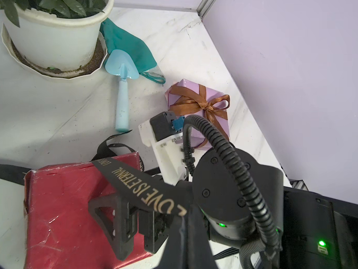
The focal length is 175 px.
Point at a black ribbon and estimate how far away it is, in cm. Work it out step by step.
Position in the image: (144, 190)
Edges: (132, 204), (145, 173)
Size in the image = √((145 - 132)² + (204 - 173)²) = 34 px
Real size ≈ 2.8 cm
Distance = focal length × real size / size in the image = 175 × 2.8 / 34 = 14.4 cm
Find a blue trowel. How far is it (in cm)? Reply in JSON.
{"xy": [121, 103], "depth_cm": 36.1}
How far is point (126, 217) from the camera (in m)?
0.183
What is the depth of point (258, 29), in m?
0.601
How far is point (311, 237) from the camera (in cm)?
15.5
